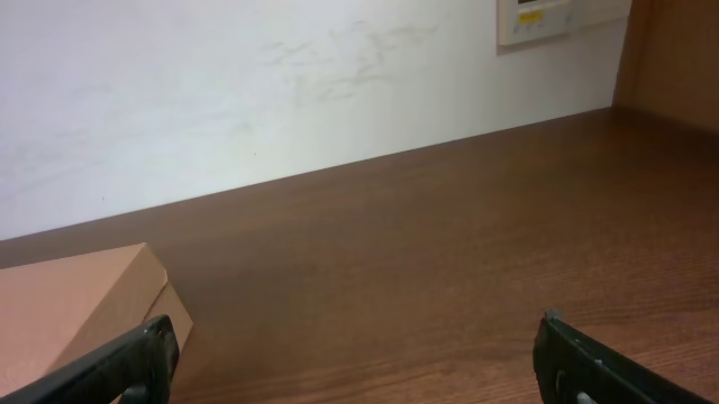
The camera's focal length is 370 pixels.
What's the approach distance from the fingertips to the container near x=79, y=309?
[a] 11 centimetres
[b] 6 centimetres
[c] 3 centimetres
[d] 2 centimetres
[a]
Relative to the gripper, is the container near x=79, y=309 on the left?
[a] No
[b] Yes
[b]
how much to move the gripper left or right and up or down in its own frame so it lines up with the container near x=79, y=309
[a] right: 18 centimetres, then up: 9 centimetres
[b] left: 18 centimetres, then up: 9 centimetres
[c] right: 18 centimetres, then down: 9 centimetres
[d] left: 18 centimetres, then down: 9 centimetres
[d]
